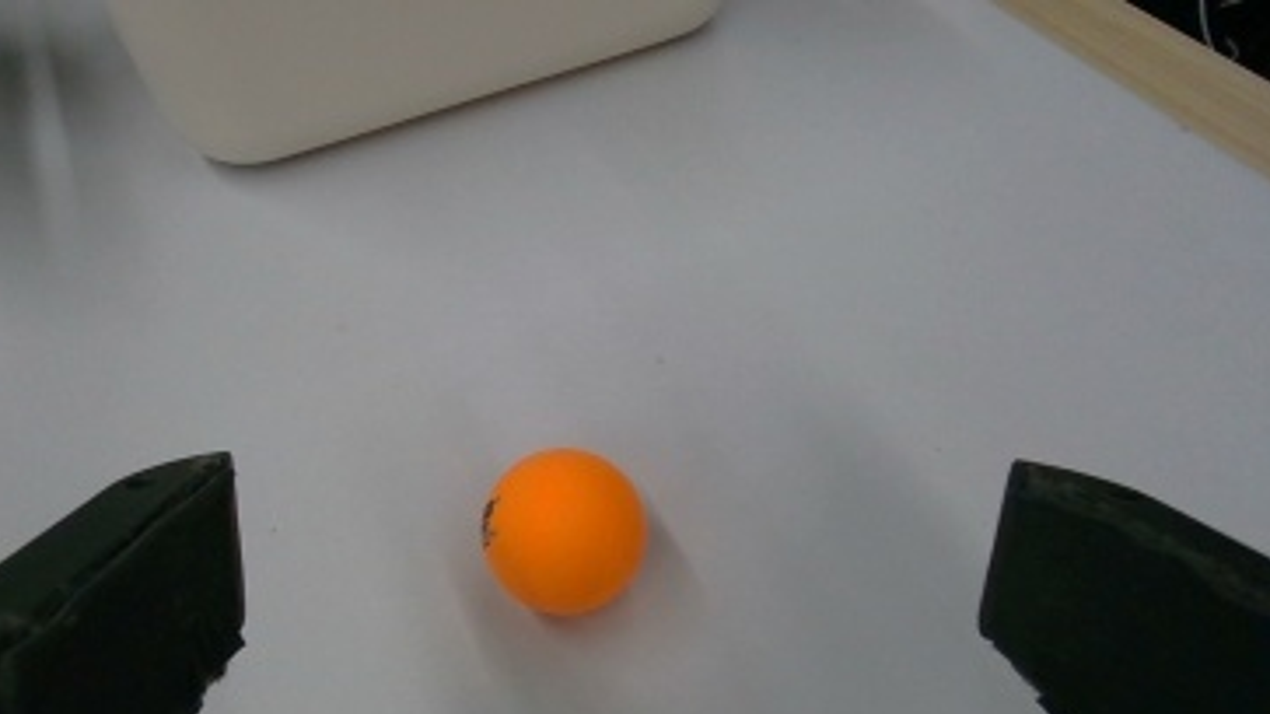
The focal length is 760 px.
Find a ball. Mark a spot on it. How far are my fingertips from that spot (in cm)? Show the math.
Where the fingertips would meet: at (593, 478), depth ≈ 11.2 cm
Ball: at (568, 530), depth ≈ 16.6 cm
Forward = object depth - fingertip depth = 16.6 - 11.2 = 5.4 cm
Right of the fingertips ≈ -0.1 cm
Down from the fingertips ≈ 1.5 cm
Distance = √(forward² + right² + down²) = √(5.4² + (-0.1)² + 1.5²) = 5.6 cm
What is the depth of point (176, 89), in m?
0.25
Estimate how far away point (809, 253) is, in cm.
25.6
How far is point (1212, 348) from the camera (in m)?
0.23
